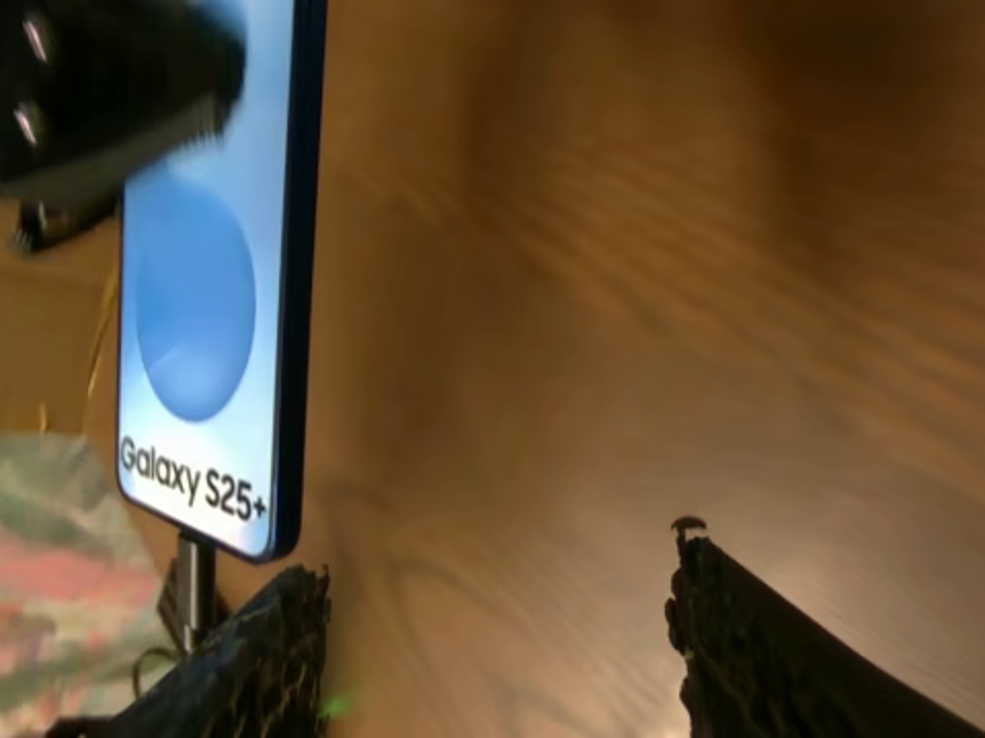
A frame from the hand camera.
> What's the approach distance from the fingertips to the phone? Roughly is fine. Use a full sentence.
The gripper's remaining advance to be level with the phone is 75 millimeters.
> Does the phone lie on the left-hand or right-hand side of the gripper? Use a full sentence.
Horizontally, the phone is offset from the gripper to the left.
> Up or down, going by the wrist camera, to point the end effector at the phone? Use a full sentence.
To aim directly at the phone, the end effector must shift, in its own camera frame, up.
